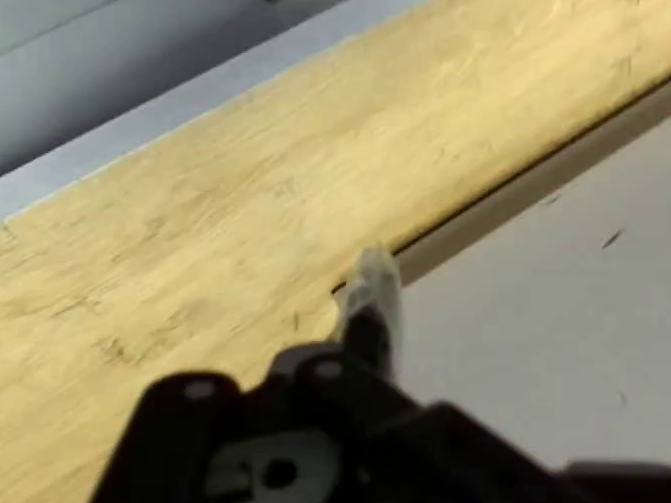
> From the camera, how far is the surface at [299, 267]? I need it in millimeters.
about 479 millimeters
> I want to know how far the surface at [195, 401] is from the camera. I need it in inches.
about 4.2 inches
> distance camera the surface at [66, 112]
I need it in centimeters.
about 31.8 centimeters
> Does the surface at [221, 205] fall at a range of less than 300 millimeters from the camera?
no
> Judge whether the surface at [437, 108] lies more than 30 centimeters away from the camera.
yes
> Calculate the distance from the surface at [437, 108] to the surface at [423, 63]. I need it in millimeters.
about 37 millimeters
